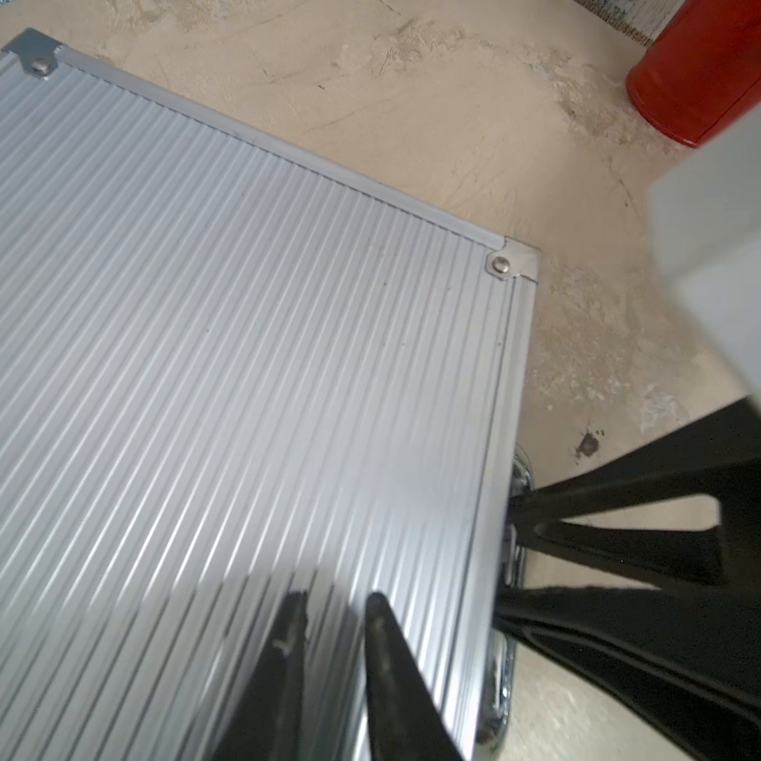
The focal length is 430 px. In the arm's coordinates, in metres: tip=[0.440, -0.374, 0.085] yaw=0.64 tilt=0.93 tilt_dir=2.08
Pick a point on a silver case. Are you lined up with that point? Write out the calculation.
Silver case: pixel (146, 328)
Going straight down, the gripper lands at: (338, 610)
Offset right in the picture ≈ -0.056 m
Offset up in the picture ≈ 0.068 m
Picture right, in the arm's axes = (cos(yaw), sin(yaw)) = (cos(0.64), sin(0.64)) = (0.802, 0.597)
Picture up, in the arm's axes = (-sin(yaw), cos(yaw)) = (-0.597, 0.802)
Move = offset right × picture right + offset up × picture up = -0.056 × (0.802, 0.597) + 0.068 × (-0.597, 0.802) = (-0.086, 0.021) m
Target = tip + move = (0.440, -0.374) + (-0.086, 0.021) = (0.354, -0.353) m
Distance to move = √((-0.086)² + 0.021²) = 0.089 m
Lined up (within 0.02 m)? 0.089 ≥ 0.02, so no
